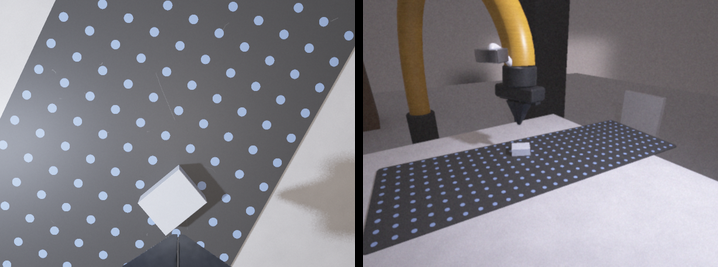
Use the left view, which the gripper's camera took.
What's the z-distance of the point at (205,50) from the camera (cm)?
I'd say 21.1 centimeters.

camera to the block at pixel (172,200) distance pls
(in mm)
The depth is 203 millimeters.

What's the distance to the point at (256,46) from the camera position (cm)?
The camera is 21.1 centimeters from the point at (256,46).

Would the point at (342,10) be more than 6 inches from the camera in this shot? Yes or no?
Yes.

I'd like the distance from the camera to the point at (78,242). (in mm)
The depth is 224 millimeters.

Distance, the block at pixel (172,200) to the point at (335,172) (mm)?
My estimate is 146 millimeters.

